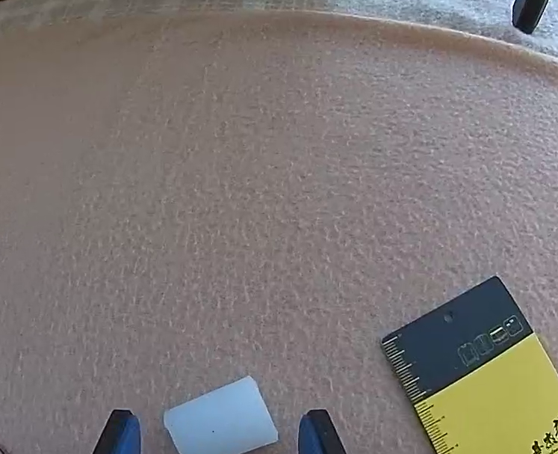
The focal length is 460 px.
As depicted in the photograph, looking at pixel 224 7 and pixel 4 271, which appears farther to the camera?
pixel 224 7

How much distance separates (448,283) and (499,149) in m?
0.07

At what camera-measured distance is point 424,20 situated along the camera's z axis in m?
0.21

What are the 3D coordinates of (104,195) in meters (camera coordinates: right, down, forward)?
(-0.070, -0.014, 0.179)

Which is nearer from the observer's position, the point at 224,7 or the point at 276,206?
the point at 276,206

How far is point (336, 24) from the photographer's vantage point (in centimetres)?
21.0

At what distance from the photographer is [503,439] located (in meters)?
0.12

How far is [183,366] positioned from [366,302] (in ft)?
0.21

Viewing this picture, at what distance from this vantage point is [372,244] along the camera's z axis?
0.520 feet

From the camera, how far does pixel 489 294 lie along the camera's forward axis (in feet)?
0.48

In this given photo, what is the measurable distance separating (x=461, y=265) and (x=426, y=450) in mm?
63

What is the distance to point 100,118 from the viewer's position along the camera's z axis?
200mm

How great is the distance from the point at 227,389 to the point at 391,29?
0.18 metres

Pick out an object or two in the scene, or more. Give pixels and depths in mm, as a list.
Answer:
- yellow card (492, 420): 125 mm
- white tube (220, 431): 124 mm
- worktop (290, 174): 174 mm

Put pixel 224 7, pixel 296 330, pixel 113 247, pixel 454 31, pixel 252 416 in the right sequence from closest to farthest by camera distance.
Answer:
pixel 252 416 → pixel 296 330 → pixel 113 247 → pixel 454 31 → pixel 224 7

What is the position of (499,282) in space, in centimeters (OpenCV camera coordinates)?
(7.7, 1.6, 14.7)

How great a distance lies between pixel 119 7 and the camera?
0.808 ft

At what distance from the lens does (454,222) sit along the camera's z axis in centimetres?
16.0
